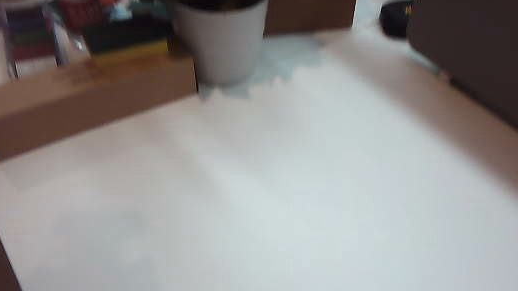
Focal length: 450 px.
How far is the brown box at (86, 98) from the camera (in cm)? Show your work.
Actual size ≈ 8.9 cm
Edge pixels: (75, 64), (95, 126)
Size in pixels = √((95 - 75)² + (126 - 64)²) = 65 px
Distance from the camera = focal length × actual size / size in pixels = 450 × 8.9 / 65 = 61.6 cm
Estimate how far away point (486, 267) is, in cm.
54.5
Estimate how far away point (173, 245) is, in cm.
54.0
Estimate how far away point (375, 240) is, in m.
0.561
